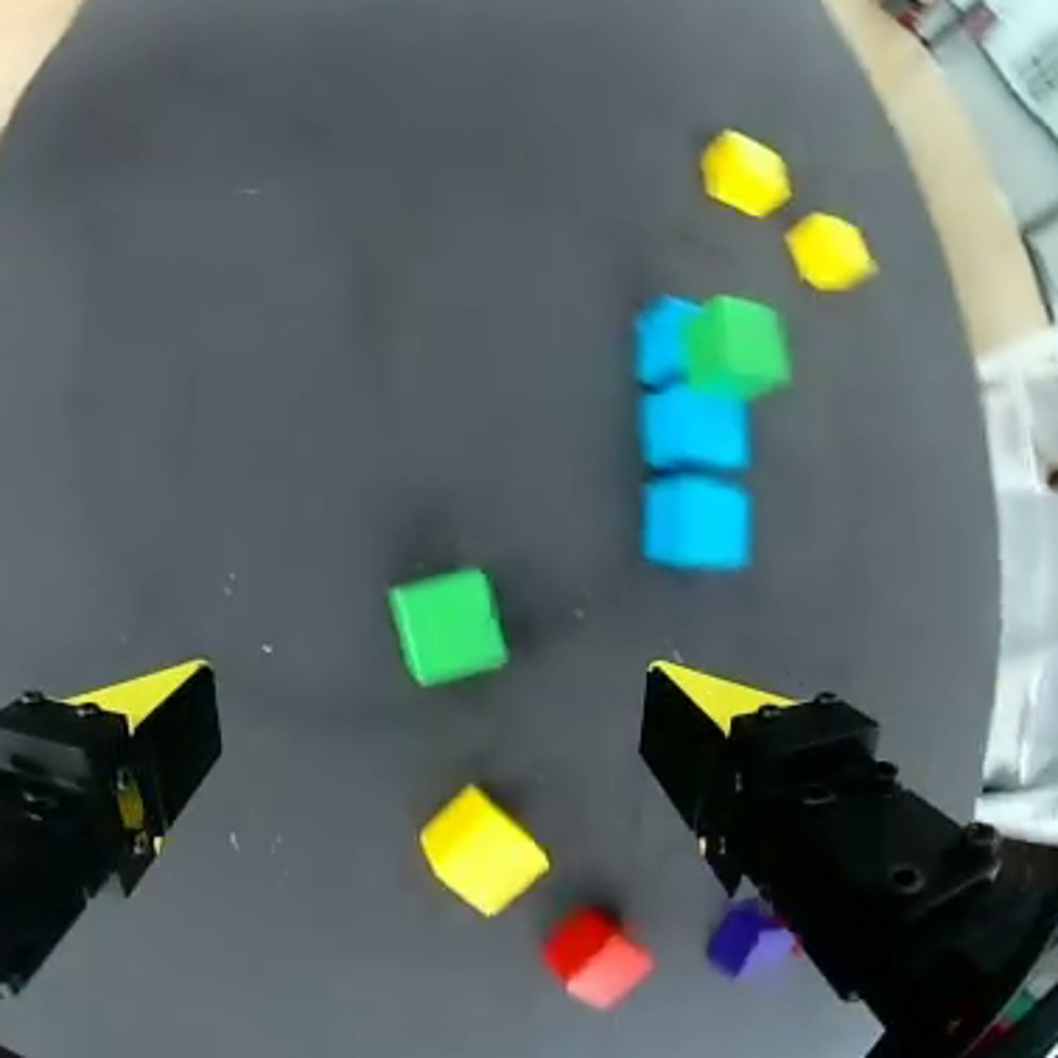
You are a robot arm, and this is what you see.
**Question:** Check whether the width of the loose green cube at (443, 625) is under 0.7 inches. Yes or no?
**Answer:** No.

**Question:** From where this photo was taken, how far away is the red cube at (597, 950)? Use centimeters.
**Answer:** Approximately 16.9 centimeters.

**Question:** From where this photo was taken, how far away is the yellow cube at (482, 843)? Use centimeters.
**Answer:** Approximately 16.7 centimeters.

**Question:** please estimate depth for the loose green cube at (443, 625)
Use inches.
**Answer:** Approximately 7.1 inches.

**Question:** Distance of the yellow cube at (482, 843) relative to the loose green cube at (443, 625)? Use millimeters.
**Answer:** Approximately 77 millimeters.

